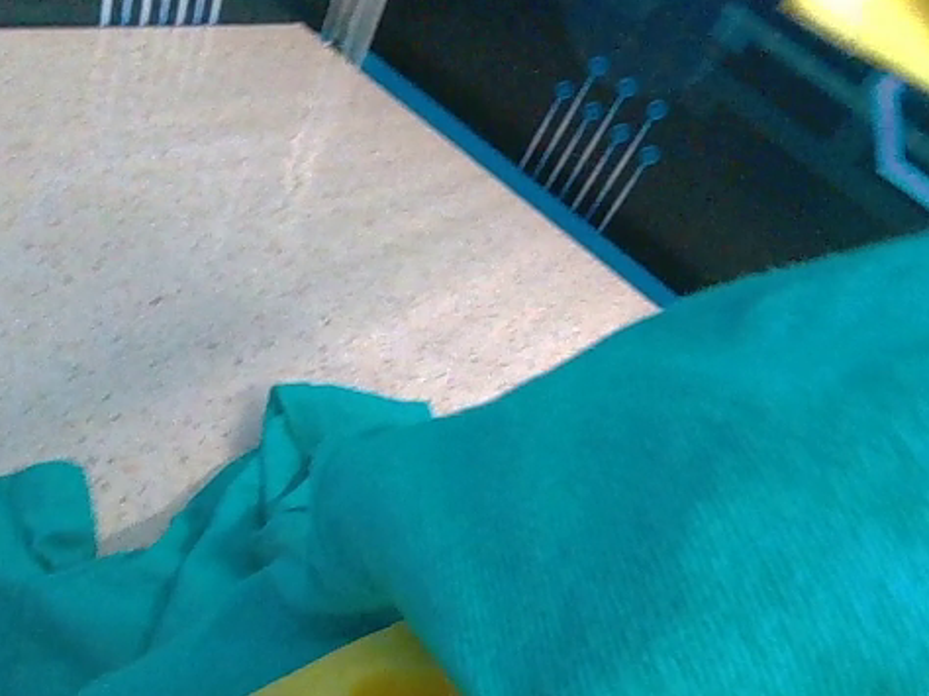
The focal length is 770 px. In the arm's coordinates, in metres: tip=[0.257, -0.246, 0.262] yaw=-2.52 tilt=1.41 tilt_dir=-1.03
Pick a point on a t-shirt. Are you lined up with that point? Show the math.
T-shirt: at (773, 532)
Spot straight below the gripper: (527, 634)
Gap right in the picture: about 0.000 m
Gap up in the picture: about -0.016 m (measured parallel to the ground, though from here the point appears above the landing spot)
Picture right, in the arm's axes = (cos(yaw), sin(yaw)) = (cos(-2.52), sin(-2.52)) = (-0.813, -0.582)
Picture up, in the arm's axes = (-sin(yaw), cos(yaw)) = (0.582, -0.813)
Move = gap right * picture right + gap up * picture up = 0.000 * (-0.813, -0.582) + (-0.016) * (0.582, -0.813) = (-0.009, 0.013) m
Goal = tip + move = (0.257, -0.246) + (-0.009, 0.013) = (0.248, -0.233) m
Distance to move = sqrt((-0.009)^2 + 0.013^2) = 0.016 m
Lined up (within 0.02 m)? 0.016 < 0.02, so yes
